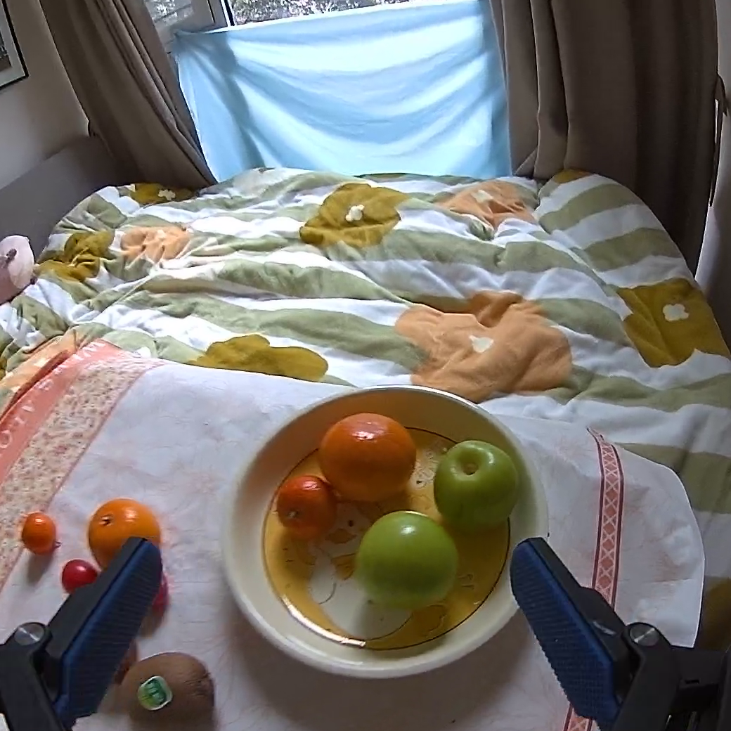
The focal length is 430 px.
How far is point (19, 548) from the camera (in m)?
0.318
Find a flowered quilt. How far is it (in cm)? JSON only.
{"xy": [513, 295], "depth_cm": 65.8}
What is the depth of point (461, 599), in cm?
23.0
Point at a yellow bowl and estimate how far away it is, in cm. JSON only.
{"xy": [446, 415], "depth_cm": 29.8}
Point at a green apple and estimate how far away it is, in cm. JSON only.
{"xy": [408, 555], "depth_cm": 20.6}
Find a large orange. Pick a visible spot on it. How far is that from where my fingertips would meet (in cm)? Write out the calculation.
Where the fingertips would meet: at (336, 540), depth ≈ 12.9 cm
Large orange: at (368, 453), depth ≈ 25.4 cm
Ahead = object depth − fingertip depth = 25.4 − 12.9 = 12.5 cm
Right of the fingertips ≈ 2.0 cm
Down from the fingertips ≈ -1.8 cm
Straight-line distance = √(ahead² + right² + down²) = √(12.5² + 2.0² + (-1.8)²) = 12.8 cm
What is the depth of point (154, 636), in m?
0.252
